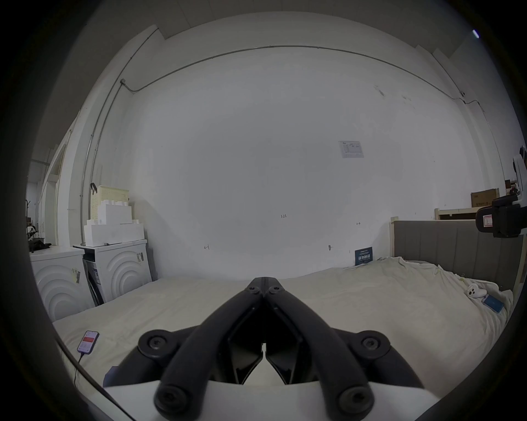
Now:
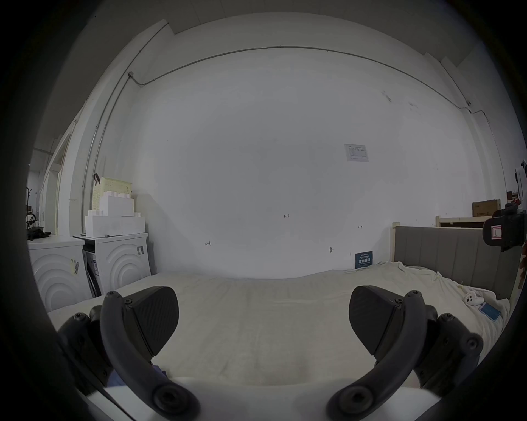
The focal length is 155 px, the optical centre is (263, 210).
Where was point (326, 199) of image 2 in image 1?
[322, 197]
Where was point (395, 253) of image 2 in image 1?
[394, 248]
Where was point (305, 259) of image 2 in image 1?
[304, 258]
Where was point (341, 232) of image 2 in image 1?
[339, 230]
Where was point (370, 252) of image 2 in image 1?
[370, 248]
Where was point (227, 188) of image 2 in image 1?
[223, 191]
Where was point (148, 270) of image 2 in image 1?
[149, 276]
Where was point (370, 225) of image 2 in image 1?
[368, 221]
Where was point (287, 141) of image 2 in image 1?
[281, 141]
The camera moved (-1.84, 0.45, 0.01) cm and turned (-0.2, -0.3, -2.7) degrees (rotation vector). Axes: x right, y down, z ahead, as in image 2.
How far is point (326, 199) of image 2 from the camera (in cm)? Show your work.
In image 1: (322, 197)
Lens distortion: small
Corrected for the turn = (322, 197) rotated by (0.2, 0.3, 2.7) degrees = (324, 199)
Disparity in x = 324 - 326 = -2 px, too small to triangulate
Estimated depth ≈ 114.6 cm
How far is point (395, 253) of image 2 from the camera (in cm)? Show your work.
In image 1: (394, 248)
Lens distortion: too large to triangulate
Estimated depth ≈ 95.5 cm
